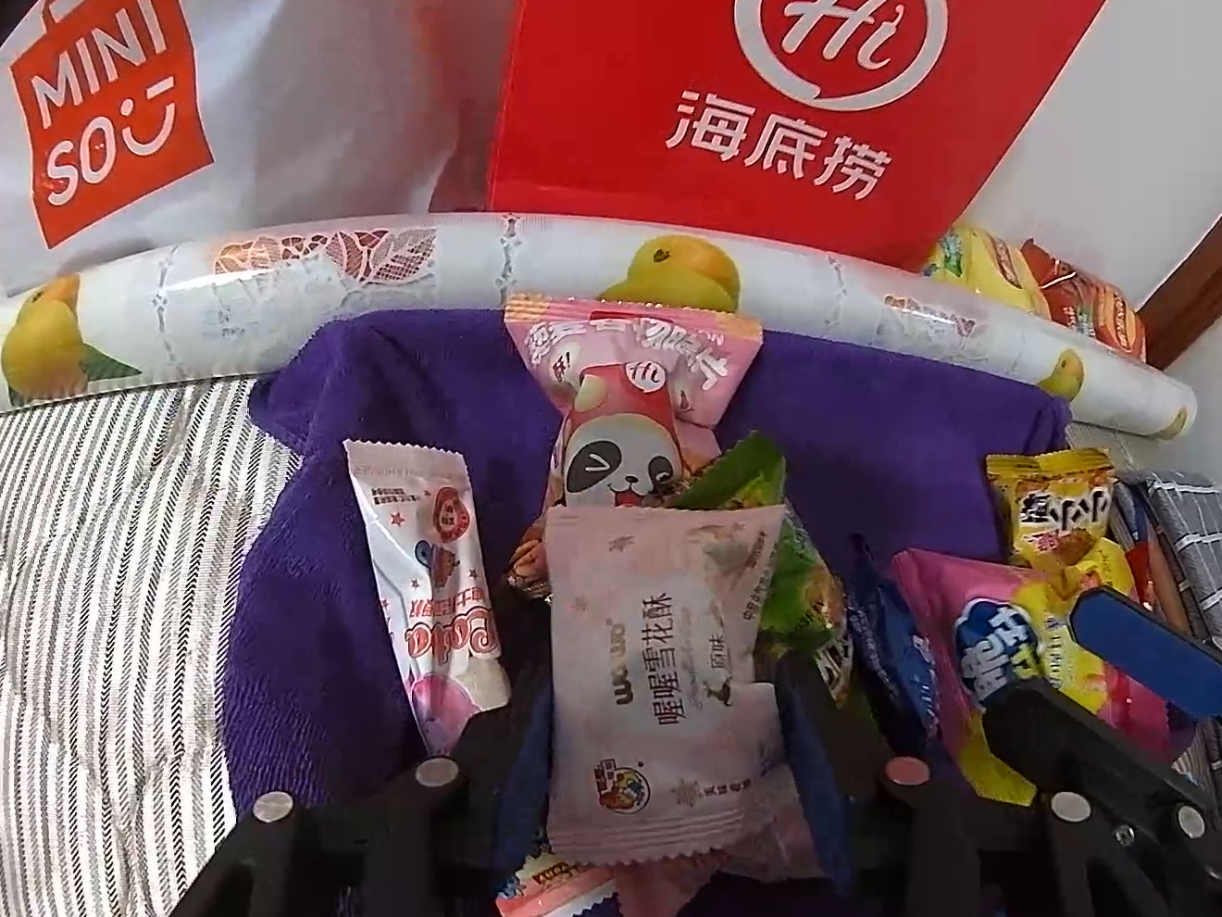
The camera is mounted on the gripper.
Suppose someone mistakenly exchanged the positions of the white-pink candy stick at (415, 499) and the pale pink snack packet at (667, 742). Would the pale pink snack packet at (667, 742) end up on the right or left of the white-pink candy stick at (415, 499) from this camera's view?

Left

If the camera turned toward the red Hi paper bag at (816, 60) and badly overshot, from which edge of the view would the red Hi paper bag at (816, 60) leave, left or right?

Left

